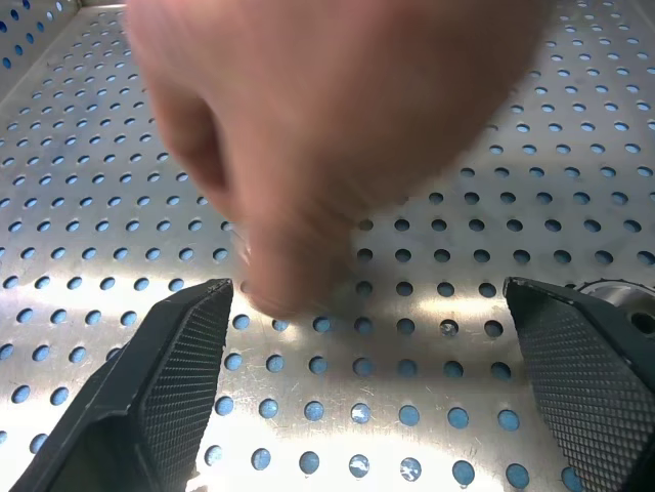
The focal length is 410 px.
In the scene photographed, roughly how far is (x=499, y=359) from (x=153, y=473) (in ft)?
0.38

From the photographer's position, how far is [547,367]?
0.09m

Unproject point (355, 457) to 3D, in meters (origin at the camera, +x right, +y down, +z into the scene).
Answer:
(0.010, 0.065, 0.124)

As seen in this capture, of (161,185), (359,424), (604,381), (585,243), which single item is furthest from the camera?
(161,185)

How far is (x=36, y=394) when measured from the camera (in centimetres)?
14.3

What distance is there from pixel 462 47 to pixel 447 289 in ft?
0.36

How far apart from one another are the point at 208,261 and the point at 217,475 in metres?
0.08

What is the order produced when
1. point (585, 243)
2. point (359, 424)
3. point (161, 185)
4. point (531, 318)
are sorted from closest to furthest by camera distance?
point (531, 318) < point (359, 424) < point (585, 243) < point (161, 185)

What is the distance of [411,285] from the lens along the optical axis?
15.6cm

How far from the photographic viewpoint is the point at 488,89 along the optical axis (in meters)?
0.07

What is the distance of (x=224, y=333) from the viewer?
0.09 metres

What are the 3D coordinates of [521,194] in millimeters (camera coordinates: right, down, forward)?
(88, -23, 179)

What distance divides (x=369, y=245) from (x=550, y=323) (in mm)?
91

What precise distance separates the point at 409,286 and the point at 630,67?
0.636 feet

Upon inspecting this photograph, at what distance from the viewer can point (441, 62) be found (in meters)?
0.06

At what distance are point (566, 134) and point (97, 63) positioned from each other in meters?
0.30

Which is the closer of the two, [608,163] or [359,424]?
[359,424]

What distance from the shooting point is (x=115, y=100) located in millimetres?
253

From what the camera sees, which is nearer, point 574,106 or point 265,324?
point 265,324

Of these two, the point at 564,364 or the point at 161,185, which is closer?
the point at 564,364

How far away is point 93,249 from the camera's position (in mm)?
182

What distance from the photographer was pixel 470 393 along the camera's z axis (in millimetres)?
132

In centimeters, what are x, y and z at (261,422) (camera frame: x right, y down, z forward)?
(-2.0, 5.8, 13.2)
